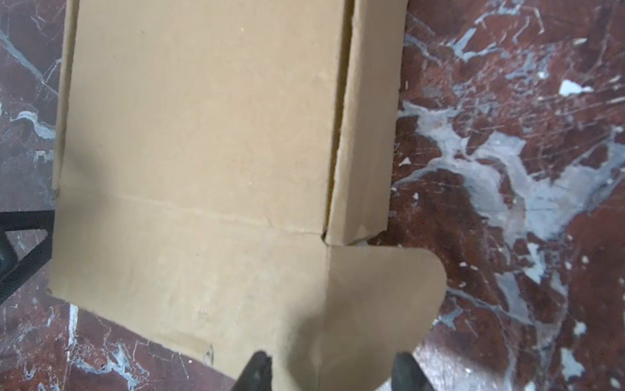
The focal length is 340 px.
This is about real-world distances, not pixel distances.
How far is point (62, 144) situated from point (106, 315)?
0.261 feet

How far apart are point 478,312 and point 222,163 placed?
10.7cm

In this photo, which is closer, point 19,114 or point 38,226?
point 38,226

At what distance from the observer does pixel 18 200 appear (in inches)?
11.63

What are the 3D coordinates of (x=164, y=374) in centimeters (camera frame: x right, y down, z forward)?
(-8.6, 9.7, 20.9)

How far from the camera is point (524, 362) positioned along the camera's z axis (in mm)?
120

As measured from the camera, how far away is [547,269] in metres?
0.12

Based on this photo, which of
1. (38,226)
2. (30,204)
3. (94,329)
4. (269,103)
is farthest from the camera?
(30,204)

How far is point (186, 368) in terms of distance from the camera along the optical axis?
20.0 cm

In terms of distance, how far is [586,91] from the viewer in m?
0.11

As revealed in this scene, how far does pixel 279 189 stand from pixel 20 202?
0.29 m

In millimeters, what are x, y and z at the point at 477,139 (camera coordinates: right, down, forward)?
(63, -20, 126)

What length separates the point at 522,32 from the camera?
0.386 ft

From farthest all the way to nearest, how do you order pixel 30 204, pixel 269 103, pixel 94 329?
pixel 30 204
pixel 94 329
pixel 269 103

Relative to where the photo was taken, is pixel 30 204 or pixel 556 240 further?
pixel 30 204

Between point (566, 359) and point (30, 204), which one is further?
point (30, 204)

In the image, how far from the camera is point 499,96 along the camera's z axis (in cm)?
12.2

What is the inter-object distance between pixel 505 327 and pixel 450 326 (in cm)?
1.9

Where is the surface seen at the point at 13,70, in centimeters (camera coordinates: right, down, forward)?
(-26.0, -10.4, 30.2)

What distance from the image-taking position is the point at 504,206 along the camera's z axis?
122 millimetres

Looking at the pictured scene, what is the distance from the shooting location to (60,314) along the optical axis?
0.26 metres

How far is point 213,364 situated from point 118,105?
106mm

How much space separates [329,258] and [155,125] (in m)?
0.09
